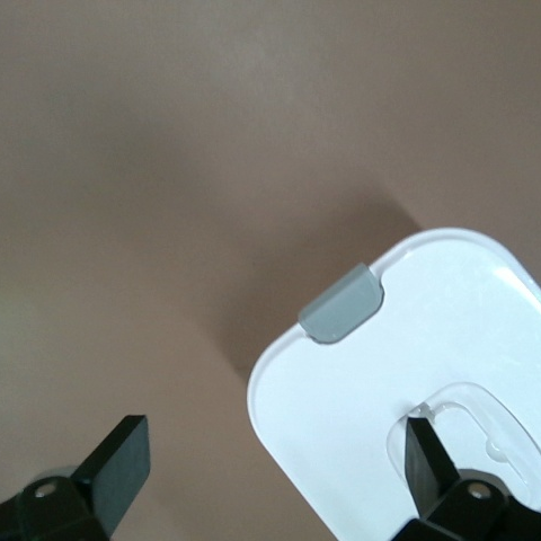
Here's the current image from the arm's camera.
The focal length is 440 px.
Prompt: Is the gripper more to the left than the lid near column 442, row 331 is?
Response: Yes.

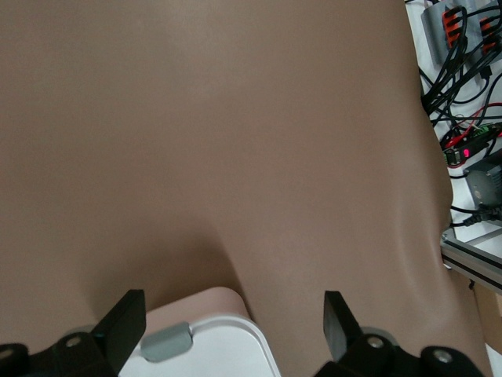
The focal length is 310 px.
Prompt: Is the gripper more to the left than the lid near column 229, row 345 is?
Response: No.

